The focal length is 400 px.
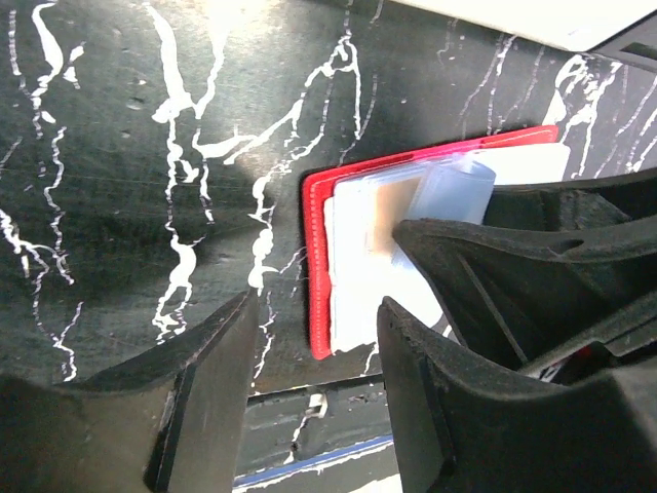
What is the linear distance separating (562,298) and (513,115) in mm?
120

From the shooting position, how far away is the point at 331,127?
0.163 m

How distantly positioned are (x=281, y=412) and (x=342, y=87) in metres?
0.183

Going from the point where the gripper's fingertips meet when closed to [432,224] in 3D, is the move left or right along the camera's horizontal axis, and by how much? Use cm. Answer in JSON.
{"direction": "right", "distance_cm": 4.8}

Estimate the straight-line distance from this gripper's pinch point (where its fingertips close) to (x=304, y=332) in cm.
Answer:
6.8

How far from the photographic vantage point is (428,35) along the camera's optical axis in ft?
0.540

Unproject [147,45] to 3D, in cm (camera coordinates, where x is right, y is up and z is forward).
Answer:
(-5.2, 6.1, 11.9)

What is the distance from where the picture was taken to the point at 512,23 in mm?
140

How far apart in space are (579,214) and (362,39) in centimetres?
11.2

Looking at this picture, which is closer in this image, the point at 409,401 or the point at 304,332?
the point at 409,401

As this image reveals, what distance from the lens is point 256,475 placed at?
25.6cm

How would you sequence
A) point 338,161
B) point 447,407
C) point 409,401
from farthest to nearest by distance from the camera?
point 338,161, point 409,401, point 447,407

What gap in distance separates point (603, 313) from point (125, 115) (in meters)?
0.162

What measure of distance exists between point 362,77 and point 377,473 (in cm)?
31.5

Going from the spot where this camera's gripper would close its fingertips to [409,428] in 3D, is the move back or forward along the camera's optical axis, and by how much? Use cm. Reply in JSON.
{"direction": "back", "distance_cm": 5.3}

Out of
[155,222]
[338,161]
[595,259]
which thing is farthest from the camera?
[338,161]

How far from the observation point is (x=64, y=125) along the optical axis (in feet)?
0.386

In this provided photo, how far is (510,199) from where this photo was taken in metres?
0.183

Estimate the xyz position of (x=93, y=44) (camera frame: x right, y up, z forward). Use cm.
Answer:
(-6.4, 5.8, 11.2)

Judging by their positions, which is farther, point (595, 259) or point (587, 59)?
point (587, 59)

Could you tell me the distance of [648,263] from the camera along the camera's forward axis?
4.43 inches

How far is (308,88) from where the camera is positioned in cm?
15.0

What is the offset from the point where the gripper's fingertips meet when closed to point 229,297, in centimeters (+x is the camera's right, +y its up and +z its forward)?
(-3.8, -0.2, 2.8)

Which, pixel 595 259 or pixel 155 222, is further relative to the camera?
pixel 155 222

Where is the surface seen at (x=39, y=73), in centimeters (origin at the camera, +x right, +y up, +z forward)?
(-7.8, 4.8, 10.9)

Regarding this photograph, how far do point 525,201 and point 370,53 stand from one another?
9.3 cm

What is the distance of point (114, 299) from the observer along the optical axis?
0.495 ft
